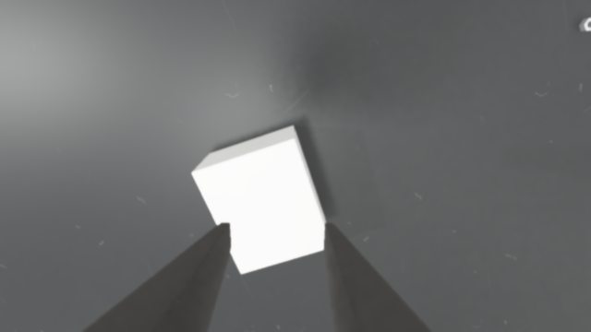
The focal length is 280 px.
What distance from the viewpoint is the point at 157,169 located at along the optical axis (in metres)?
0.285

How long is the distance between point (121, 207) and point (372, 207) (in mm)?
269

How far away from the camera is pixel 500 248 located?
1.071 ft

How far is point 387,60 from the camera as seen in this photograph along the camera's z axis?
0.256 m

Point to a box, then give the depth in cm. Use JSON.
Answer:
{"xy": [263, 199], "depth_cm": 23.7}

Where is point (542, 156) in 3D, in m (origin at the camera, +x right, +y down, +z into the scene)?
(0.256, -0.010, 0.290)

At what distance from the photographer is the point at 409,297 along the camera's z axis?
347mm

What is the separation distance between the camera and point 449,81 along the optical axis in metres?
0.263

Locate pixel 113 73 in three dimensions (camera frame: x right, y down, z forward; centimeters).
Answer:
(-16.5, -8.4, 25.4)

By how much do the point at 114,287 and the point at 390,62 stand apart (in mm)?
392

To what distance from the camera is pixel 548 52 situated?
10.11 inches

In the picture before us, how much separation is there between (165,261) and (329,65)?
278 mm

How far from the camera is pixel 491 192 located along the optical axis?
302 mm

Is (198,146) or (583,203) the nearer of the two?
(198,146)

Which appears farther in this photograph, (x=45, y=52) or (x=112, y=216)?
(x=112, y=216)

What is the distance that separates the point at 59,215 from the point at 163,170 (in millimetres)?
128

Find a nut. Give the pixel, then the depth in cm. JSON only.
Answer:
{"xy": [584, 25], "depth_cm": 24.5}

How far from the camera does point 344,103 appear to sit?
0.268 m

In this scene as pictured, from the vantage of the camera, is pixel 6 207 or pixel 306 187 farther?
pixel 6 207
